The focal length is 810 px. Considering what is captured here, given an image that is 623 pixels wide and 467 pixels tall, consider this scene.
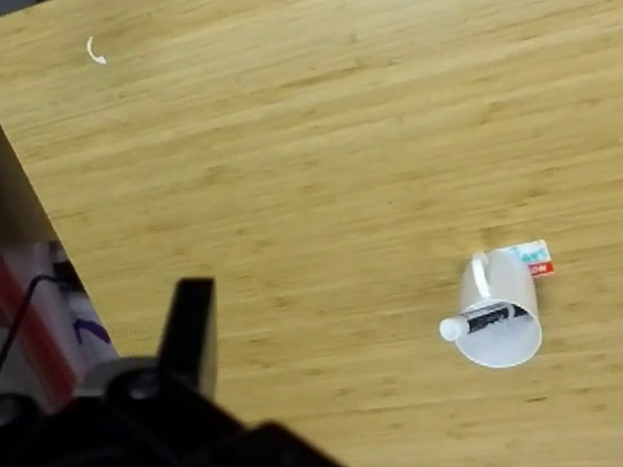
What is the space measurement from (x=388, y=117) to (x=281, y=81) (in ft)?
0.33

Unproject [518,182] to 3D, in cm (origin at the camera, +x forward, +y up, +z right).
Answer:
(72.5, 4.5, 18.2)

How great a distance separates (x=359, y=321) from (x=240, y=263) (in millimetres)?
136

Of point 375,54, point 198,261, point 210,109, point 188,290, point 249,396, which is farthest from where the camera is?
point 249,396

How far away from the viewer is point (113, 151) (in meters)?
0.79

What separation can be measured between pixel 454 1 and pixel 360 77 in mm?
101

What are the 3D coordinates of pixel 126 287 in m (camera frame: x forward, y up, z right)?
(0.882, -0.059, -0.202)

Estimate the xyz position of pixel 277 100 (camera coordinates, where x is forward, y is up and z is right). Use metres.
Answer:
(0.730, 0.120, -0.031)

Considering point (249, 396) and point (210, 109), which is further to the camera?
point (249, 396)

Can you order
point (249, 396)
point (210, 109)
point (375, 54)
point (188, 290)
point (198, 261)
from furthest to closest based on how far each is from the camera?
point (249, 396)
point (198, 261)
point (210, 109)
point (375, 54)
point (188, 290)

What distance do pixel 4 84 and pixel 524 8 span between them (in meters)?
0.49

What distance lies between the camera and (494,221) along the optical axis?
0.75 meters

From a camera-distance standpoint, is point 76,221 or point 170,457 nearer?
point 170,457

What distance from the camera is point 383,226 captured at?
77.6 cm

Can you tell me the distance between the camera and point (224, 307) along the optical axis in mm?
868

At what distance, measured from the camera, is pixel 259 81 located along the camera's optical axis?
72.3 cm

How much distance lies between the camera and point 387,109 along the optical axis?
0.71 m

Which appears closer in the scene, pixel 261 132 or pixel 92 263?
pixel 261 132

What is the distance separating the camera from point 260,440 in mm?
96

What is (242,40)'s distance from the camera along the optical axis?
0.71 m

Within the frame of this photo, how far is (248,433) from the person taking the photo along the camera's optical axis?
3.84 inches

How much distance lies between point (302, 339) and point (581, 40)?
0.41 metres

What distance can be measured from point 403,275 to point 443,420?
0.629 ft
